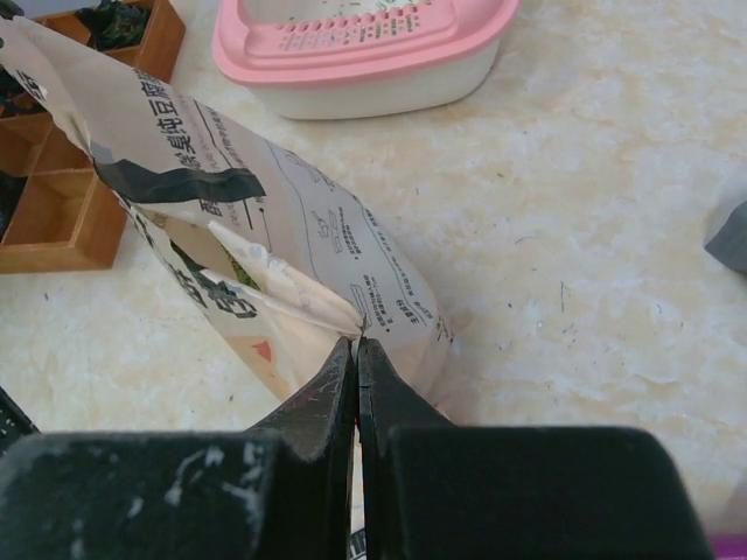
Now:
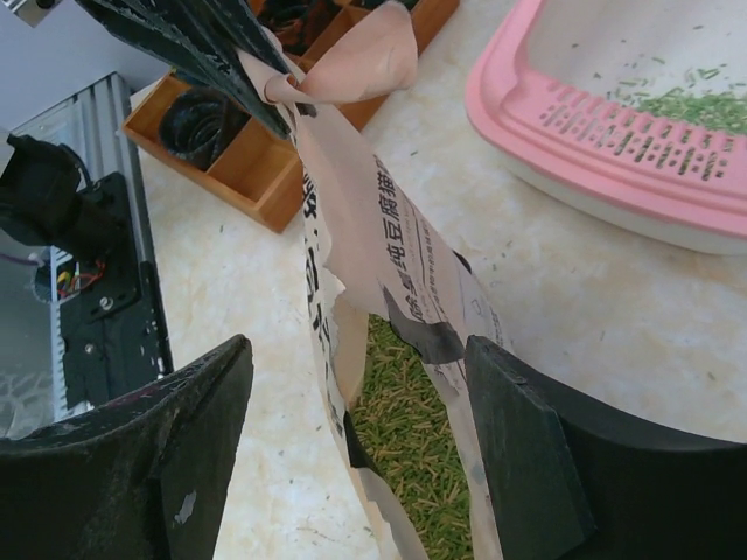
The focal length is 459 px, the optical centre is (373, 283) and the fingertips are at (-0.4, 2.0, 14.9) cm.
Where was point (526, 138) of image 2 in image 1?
[276, 67]
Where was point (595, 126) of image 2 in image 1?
[322, 35]
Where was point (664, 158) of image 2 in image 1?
[379, 31]
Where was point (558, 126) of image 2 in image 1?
[295, 46]
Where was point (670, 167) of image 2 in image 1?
[385, 34]
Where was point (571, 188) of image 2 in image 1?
[329, 87]
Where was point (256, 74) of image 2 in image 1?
out of view
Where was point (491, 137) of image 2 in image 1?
[249, 79]
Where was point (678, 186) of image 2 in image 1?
[397, 43]
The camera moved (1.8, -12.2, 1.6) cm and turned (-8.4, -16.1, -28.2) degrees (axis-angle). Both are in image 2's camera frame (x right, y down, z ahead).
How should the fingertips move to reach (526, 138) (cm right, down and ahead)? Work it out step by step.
Same point in image 1: (276, 67)
Lens distortion: small
With the camera's turn undone = (276, 67) rotated by (8.4, 16.1, 28.2) degrees = (541, -14)
Shift in y = -14 - 138 = -152 px
Pixels from centre = -14 - 283 = -297 px
Depth = (focal length * move down - pixels from centre * move ahead) / shift = (459 * (-12.2) - (-297) * 1.6) / (-152) = (-5599.8 - (-475.2)) / (-152) = -5124.6 / (-152) = 33.7 cm
Right of the camera ≈ 11.4 cm
Down from the camera ≈ -10.8 cm
From the fingertips = (right, down, depth) - fingertips = (11.4, -10.8, 33.7) - (-0.4, 2.0, 14.9) = (11.8, -12.8, 18.8) cm
Would the fingertips close on that exact spot? no
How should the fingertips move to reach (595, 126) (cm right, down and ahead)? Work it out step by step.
Same point in image 1: (322, 35)
Lens distortion: small
With the camera's turn undone = (322, 35) rotated by (8.4, 16.1, 28.2) degrees = (610, -33)
Shift in y = -33 - 126 = -159 px
Pixels from centre = -33 - 283 = -316 px
Depth = (focal length * move down - pixels from centre * move ahead) / shift = (459 * (-12.2) - (-316) * 1.6) / (-159) = (-5599.8 - (-505.6)) / (-159) = -5094.2 / (-159) = 32.0 cm
Right of the camera ≈ 15.7 cm
Down from the camera ≈ -11.1 cm
From the fingertips = (right, down, depth) - fingertips = (15.7, -11.1, 32.0) - (-0.4, 2.0, 14.9) = (16.1, -13.1, 17.1) cm
Would the fingertips close on that exact spot? no
